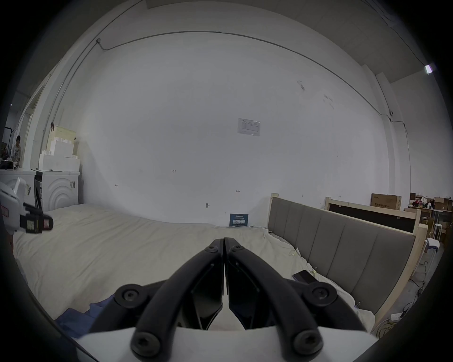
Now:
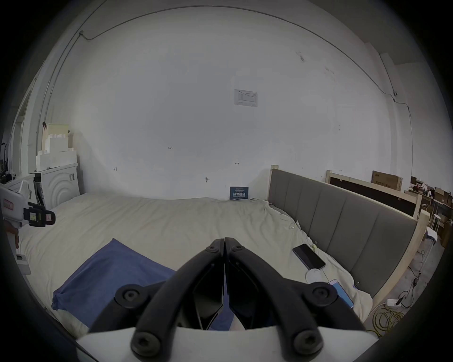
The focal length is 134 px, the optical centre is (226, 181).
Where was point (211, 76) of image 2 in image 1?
[217, 104]
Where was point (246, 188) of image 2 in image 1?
[246, 215]
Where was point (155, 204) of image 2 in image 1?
[154, 225]
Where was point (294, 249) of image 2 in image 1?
[293, 276]
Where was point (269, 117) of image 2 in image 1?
[270, 146]
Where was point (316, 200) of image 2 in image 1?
[316, 227]
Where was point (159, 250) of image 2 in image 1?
[157, 272]
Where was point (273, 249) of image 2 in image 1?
hidden
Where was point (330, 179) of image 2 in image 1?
[330, 205]
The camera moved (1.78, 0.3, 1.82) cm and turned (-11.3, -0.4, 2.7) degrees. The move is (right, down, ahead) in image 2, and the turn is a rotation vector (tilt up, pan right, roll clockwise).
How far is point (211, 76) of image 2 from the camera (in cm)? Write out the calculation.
In image 1: (217, 104)
Lens distortion: too large to triangulate
Depth by eye ≈ 102.3 cm
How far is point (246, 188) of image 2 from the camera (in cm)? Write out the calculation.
In image 1: (246, 215)
Lens distortion: small
With the camera's turn undone = (246, 215) rotated by (11.3, 0.4, -2.7) degrees = (247, 187)
Disparity in x = 247 - 246 = 1 px, too small to triangulate
Depth by eye ≈ 128.2 cm
